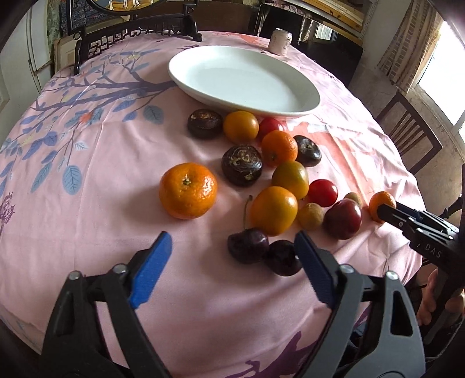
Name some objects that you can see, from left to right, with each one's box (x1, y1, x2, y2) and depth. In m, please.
1. white oval plate: [169, 46, 320, 118], 0.266 m
2. dark brown water chestnut: [187, 109, 223, 139], 0.178 m
3. dark brown water chestnut: [221, 145, 263, 187], 0.156 m
4. red cherry tomato: [257, 117, 284, 142], 0.188 m
5. white can: [268, 28, 292, 56], 0.398 m
6. dark brown water chestnut: [294, 135, 322, 167], 0.182 m
7. red cherry tomato: [307, 179, 338, 207], 0.157 m

